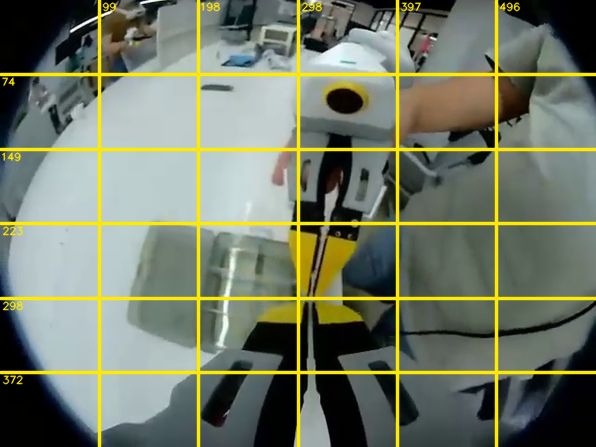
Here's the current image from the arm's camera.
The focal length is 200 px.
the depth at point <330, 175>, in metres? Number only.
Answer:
0.17
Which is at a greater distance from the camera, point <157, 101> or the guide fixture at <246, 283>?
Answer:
point <157, 101>
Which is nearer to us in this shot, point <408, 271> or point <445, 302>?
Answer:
point <445, 302>
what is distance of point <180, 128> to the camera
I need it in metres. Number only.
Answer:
0.39
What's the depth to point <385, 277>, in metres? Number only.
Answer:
0.38
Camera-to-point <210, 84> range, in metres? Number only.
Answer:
0.54
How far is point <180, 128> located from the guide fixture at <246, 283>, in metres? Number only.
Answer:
0.42
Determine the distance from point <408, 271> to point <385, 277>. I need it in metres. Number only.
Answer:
0.13
